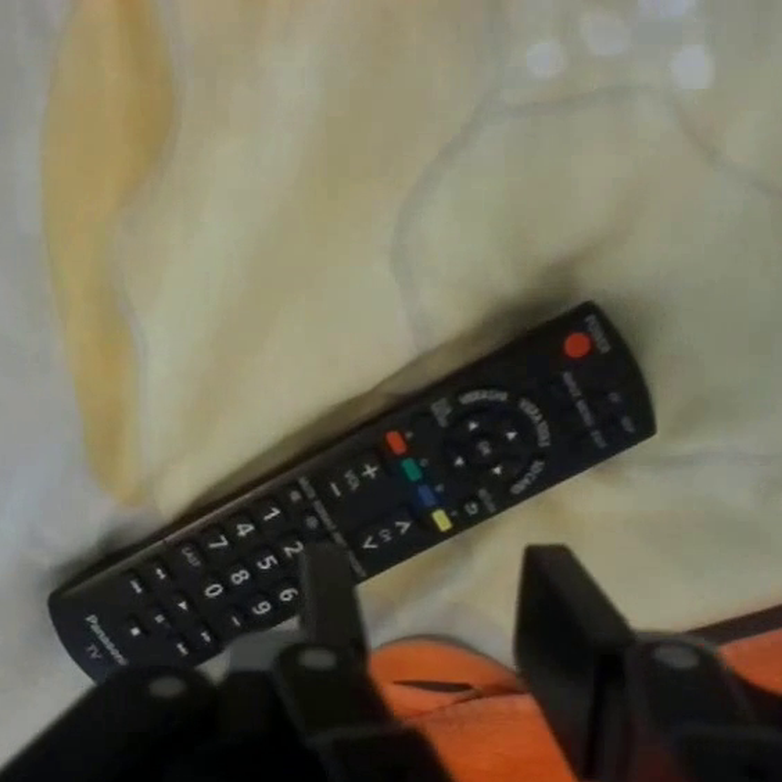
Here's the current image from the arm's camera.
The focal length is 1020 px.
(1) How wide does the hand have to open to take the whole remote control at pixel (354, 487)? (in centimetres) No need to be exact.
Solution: 5
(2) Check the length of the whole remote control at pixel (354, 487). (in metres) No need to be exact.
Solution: 0.21
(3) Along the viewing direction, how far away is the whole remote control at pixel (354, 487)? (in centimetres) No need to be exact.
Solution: 33
